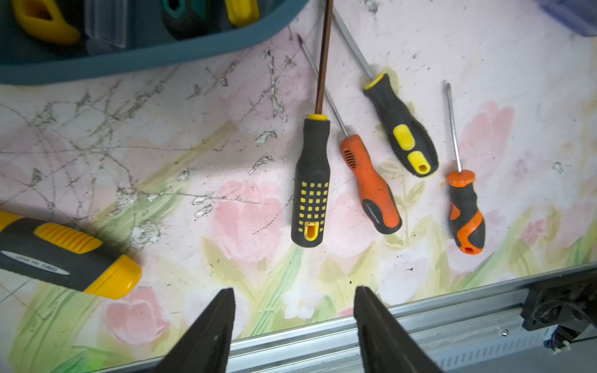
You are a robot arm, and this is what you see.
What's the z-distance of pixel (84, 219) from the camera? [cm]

About 15.3 cm from the camera.

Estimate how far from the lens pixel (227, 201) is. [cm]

Estimated at 16.7 cm.

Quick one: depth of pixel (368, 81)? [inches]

Estimated at 6.2 in.

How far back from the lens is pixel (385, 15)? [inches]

5.7 in from the camera.

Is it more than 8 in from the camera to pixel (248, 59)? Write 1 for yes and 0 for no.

0

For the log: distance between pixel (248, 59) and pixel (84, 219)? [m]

The distance is about 0.160 m.

